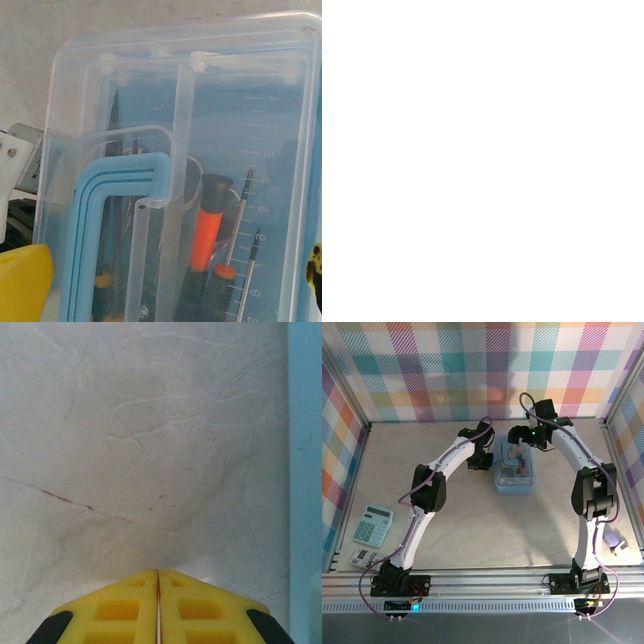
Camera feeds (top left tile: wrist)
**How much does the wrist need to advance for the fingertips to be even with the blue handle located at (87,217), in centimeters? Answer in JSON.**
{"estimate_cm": 3.7}

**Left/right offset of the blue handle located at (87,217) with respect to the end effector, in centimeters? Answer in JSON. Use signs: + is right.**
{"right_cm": -4.5}

